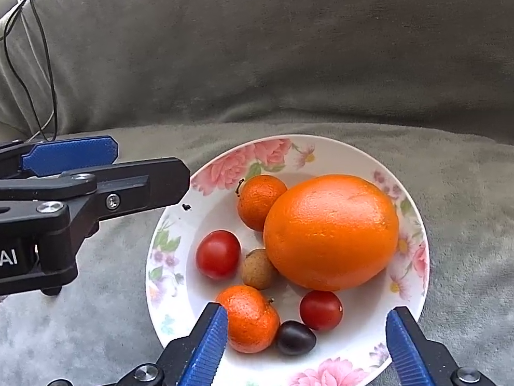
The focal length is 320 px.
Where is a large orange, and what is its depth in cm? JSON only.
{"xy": [329, 235], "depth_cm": 15.3}
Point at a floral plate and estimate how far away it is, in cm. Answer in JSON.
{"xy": [349, 355], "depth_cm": 16.8}
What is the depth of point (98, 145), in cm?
15.5
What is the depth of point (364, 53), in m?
0.21
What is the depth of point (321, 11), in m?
0.18
